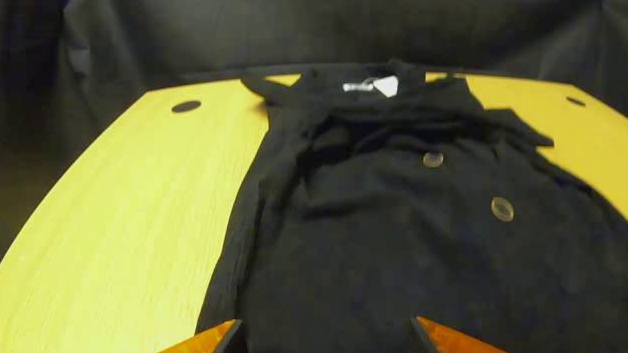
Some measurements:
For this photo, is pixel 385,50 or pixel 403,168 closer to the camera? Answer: pixel 403,168
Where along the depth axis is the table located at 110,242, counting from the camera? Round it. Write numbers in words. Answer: twenty-two centimetres
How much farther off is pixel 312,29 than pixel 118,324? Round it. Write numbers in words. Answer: fifty-four centimetres
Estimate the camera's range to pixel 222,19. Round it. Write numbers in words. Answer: sixty-eight centimetres
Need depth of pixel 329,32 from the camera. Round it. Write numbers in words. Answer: seventy centimetres
